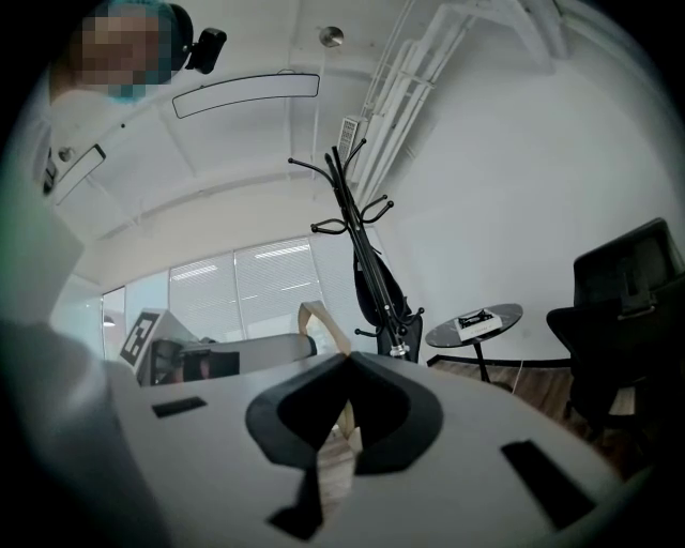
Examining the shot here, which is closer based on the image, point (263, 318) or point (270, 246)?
point (263, 318)

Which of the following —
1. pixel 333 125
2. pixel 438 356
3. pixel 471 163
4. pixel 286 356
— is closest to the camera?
pixel 286 356

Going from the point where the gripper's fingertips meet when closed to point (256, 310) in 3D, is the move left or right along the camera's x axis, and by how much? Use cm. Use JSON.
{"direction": "left", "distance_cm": 110.2}

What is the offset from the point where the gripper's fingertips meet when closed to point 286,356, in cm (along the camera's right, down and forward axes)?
(-3.6, 0.7, -0.4)

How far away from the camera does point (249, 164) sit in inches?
76.28

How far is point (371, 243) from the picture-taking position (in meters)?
2.489

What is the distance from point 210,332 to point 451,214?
123.30 inches

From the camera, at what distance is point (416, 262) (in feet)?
7.370

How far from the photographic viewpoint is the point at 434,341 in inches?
41.89

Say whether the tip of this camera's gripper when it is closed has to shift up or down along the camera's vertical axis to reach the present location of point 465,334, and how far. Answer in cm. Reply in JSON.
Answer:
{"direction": "down", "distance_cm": 32.0}

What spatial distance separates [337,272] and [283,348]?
2.098 m

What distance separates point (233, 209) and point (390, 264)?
2.573 metres

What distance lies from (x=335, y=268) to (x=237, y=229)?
1.542 metres

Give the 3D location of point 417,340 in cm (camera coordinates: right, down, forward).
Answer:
(53.2, 51.9, 109.9)

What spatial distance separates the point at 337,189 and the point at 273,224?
1.993 metres

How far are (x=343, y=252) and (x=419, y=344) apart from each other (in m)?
1.594

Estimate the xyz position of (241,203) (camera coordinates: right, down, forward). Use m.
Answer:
(-1.651, -1.063, 2.158)

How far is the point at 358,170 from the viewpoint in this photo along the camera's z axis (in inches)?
79.29

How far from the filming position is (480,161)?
1034 millimetres

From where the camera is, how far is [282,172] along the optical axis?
7.515ft

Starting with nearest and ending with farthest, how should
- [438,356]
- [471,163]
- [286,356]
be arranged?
1. [286,356]
2. [471,163]
3. [438,356]

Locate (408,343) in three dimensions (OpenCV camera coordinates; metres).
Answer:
(0.480, 0.558, 1.158)

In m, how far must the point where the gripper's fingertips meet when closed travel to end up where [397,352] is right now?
0.364

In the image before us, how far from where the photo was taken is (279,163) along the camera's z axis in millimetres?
2112

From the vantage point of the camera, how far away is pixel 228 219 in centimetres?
203.8

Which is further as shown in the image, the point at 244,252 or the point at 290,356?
the point at 244,252
